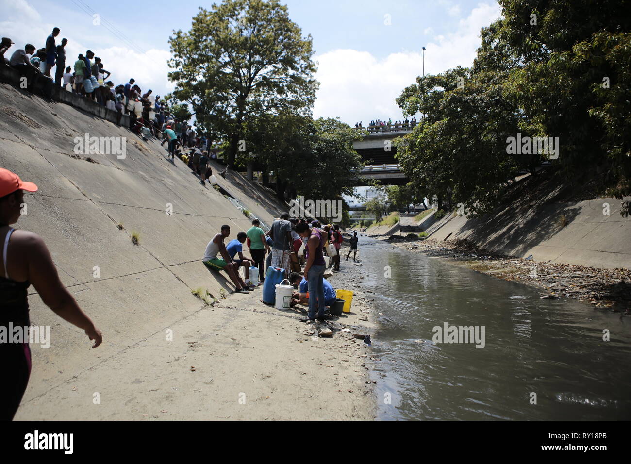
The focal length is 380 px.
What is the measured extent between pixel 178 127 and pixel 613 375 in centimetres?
2533

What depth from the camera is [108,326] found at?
522cm

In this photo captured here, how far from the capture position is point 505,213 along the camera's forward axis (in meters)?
24.5

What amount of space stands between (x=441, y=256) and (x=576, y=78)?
50.5 feet

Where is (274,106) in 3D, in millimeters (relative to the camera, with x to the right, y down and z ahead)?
(-3510, -10737, 32375)

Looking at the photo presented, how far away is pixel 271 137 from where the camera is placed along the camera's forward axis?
32.5 meters

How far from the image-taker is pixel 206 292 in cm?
813

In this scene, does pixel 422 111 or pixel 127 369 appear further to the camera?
pixel 422 111

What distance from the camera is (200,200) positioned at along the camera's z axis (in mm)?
14992

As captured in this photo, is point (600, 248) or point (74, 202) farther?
point (600, 248)

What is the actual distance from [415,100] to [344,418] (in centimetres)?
2672

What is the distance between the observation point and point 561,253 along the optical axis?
1446 centimetres

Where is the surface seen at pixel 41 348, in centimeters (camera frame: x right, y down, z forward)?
(-304, 129, 418)

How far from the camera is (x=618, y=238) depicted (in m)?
12.4

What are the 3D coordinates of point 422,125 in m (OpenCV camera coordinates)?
(7.86, -7.79, 27.78)

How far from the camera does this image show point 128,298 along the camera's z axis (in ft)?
20.0

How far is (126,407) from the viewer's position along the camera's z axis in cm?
360

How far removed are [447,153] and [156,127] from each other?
56.5ft

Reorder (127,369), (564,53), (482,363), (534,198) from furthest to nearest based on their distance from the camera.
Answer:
(534,198) → (564,53) → (482,363) → (127,369)

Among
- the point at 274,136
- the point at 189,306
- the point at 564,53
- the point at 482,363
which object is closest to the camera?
the point at 482,363

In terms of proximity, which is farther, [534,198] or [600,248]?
[534,198]

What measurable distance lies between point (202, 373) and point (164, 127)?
19087mm

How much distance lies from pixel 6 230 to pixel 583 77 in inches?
466
